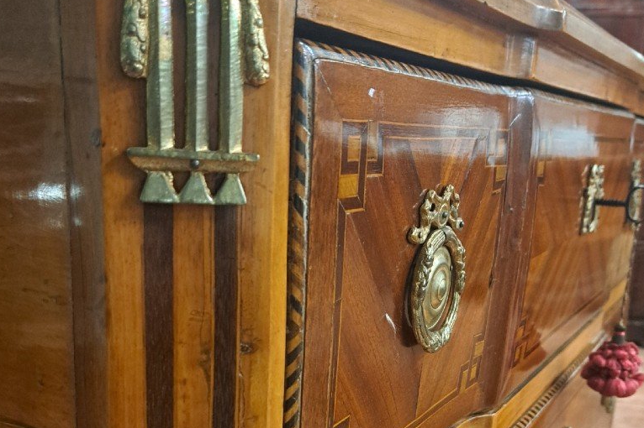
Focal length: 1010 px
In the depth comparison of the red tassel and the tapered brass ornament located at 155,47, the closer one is the tapered brass ornament.
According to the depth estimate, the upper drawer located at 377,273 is 57.6 cm from the camera.
